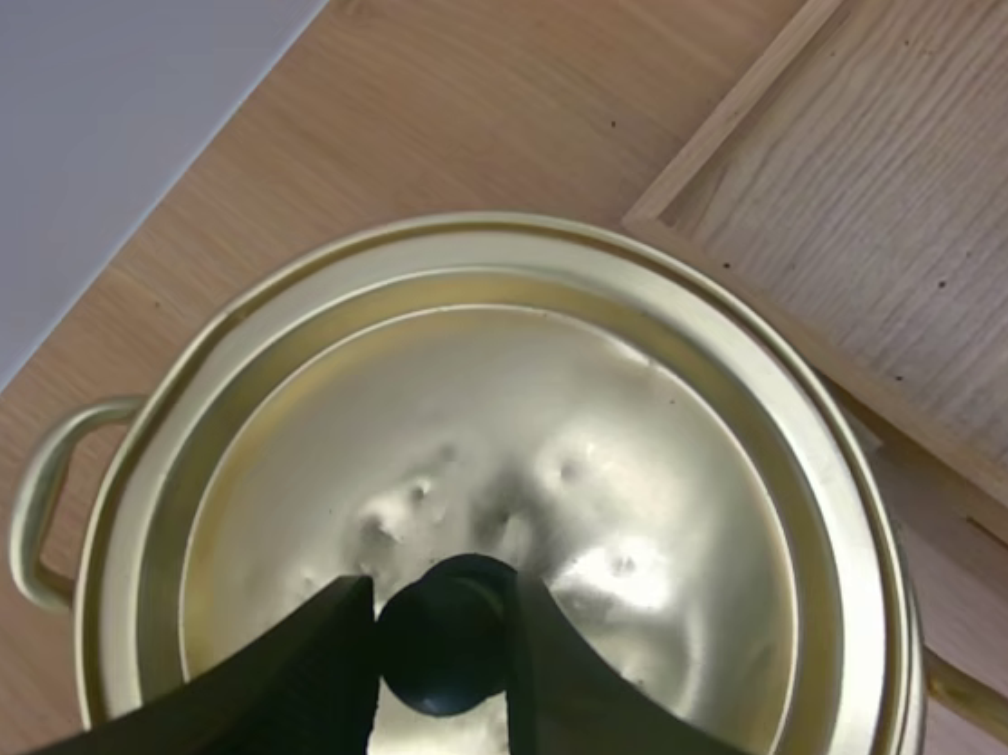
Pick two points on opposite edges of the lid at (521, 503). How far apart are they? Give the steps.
Real size ~ 16.1 cm
Edges: (128, 437), (897, 566)
Size in pixels = sqrt((897 - 128)**2 + (566 - 437)**2) = 780 px
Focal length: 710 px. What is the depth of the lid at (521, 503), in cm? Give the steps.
Distance = focal length * real size / size in pixels = 710 * 16.1 / 780 = 14.7 cm
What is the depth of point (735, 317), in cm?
13.9
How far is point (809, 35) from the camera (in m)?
0.205
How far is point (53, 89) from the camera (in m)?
0.271
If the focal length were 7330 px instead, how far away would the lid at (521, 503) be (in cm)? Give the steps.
Distance = focal length * real size / size in pixels = 7330 * 16.1 / 780 = 151.3 cm
